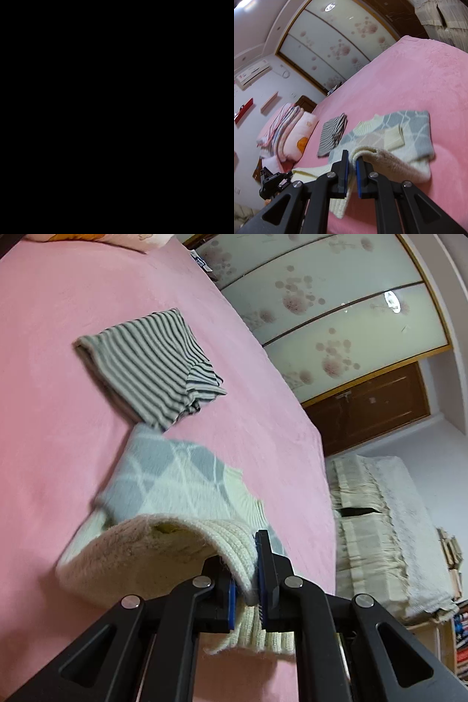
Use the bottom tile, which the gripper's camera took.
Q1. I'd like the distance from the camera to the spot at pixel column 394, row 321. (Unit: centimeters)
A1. 143.9 cm or so.

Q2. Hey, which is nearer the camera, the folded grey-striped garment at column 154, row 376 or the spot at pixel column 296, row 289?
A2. The folded grey-striped garment at column 154, row 376 is closer.

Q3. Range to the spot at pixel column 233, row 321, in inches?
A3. I'd estimate 43.5 in.

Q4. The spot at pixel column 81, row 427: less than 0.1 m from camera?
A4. nope

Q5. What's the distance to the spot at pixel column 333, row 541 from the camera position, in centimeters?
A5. I'd say 90.2 cm.

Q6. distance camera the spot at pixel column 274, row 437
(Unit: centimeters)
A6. Maybe 81.0 cm.

